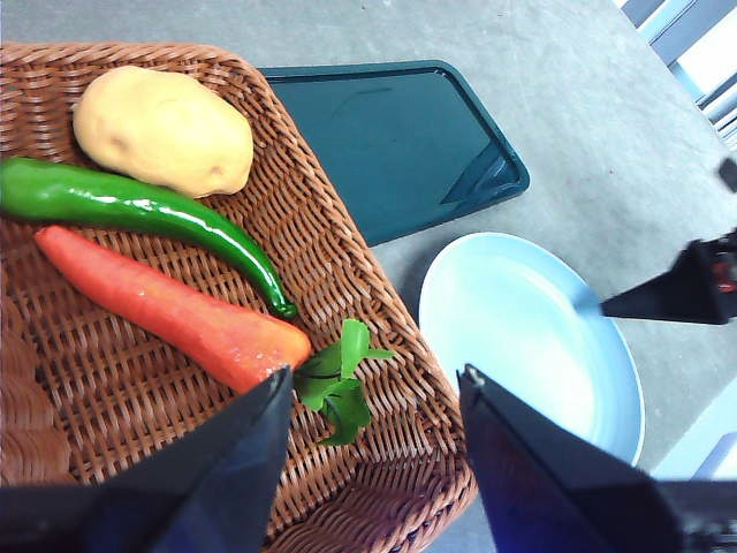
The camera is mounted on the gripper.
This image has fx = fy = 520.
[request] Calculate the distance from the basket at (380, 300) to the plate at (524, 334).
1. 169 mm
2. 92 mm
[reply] 1.
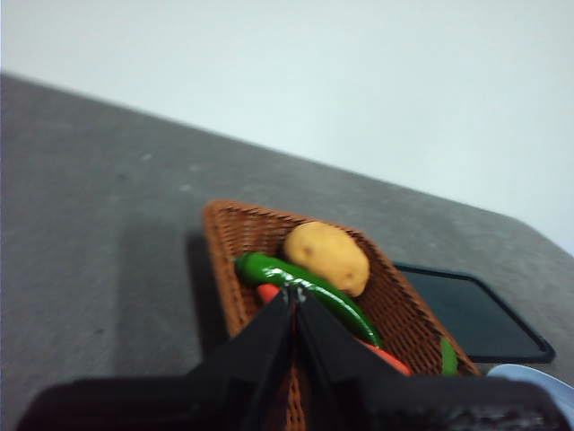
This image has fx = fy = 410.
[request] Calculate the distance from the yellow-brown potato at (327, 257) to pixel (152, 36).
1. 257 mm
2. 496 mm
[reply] 2.
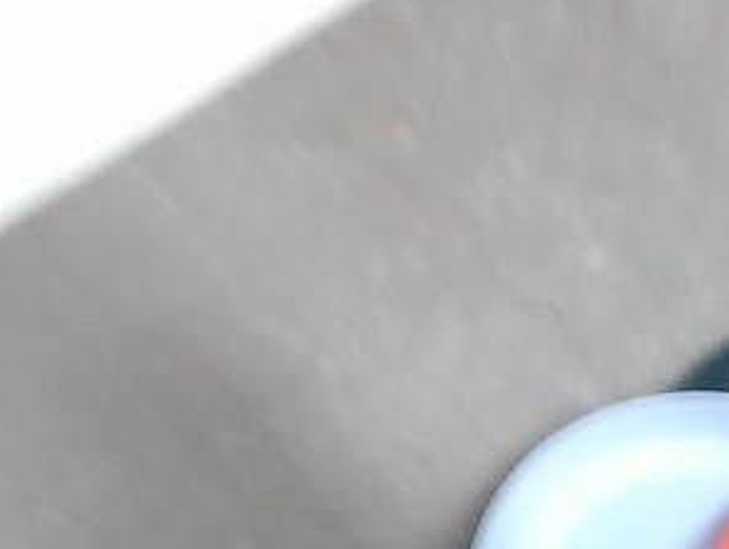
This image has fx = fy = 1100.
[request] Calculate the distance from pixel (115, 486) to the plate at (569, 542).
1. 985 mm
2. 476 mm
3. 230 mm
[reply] 3.
